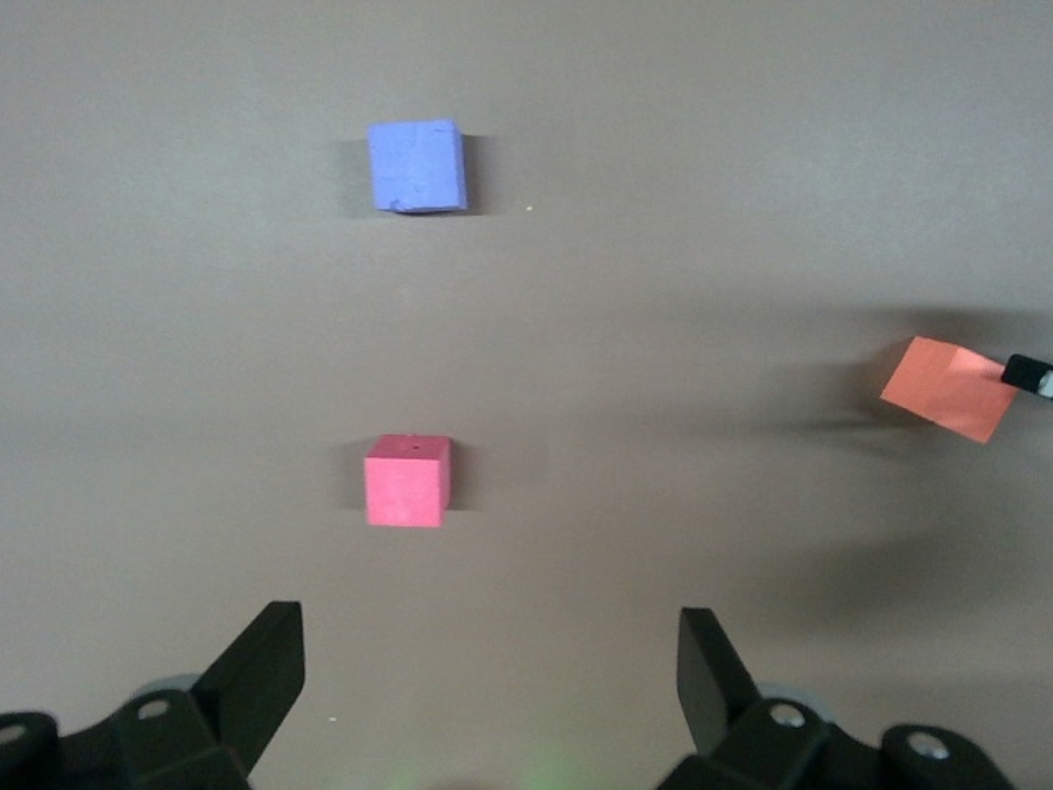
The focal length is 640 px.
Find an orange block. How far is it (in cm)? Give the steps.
Location: (953, 390)
Endpoints: (934, 422), (968, 349)
Size in pixels = √((968 - 934)² + (422 - 349)²) = 81 px
True size ≈ 6.1 cm
Distance from the camera = focal length · true size / size in pixels = 640 · 6.1 / 81 = 48.2 cm
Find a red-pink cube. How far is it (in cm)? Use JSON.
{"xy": [407, 481], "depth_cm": 51.6}
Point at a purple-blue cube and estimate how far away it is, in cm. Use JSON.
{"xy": [415, 165], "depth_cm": 45.3}
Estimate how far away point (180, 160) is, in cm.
50.8
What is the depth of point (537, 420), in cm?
56.1
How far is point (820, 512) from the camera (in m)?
0.582
